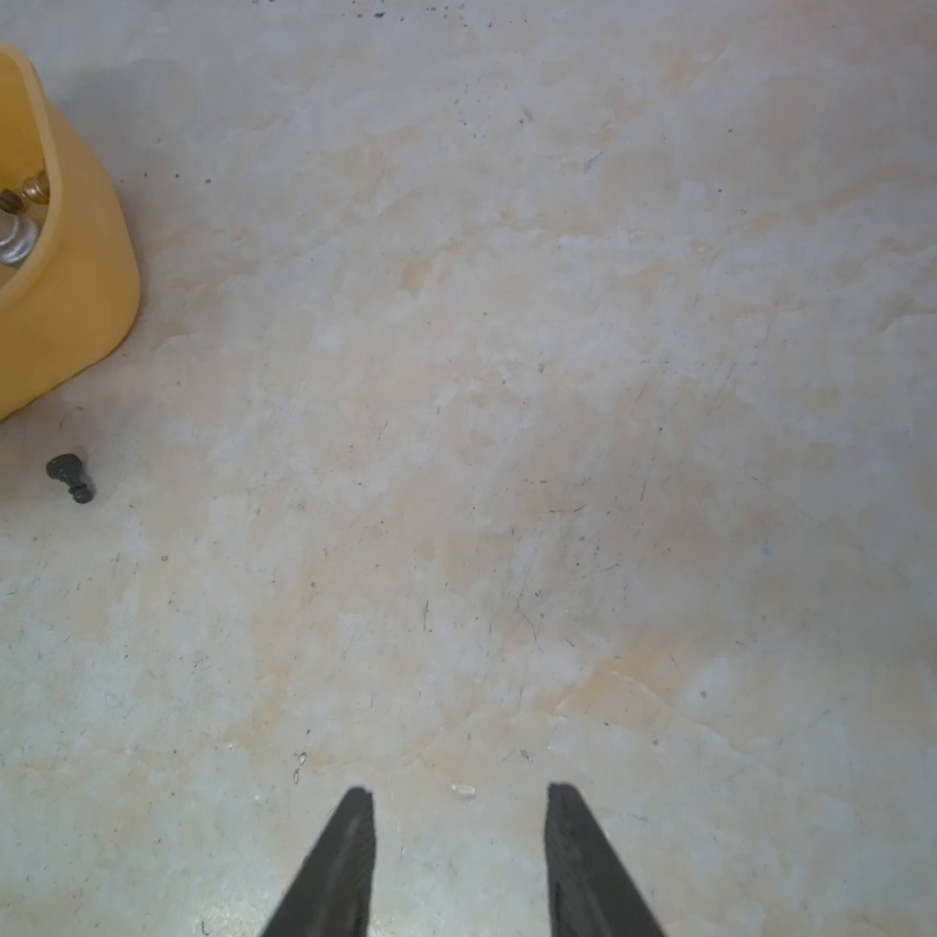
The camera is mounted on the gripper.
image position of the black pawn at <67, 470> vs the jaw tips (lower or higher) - higher
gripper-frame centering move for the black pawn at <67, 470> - left: 20.4 cm; down: 2.4 cm
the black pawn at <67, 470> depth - 26.8 cm
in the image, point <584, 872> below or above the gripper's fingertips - below
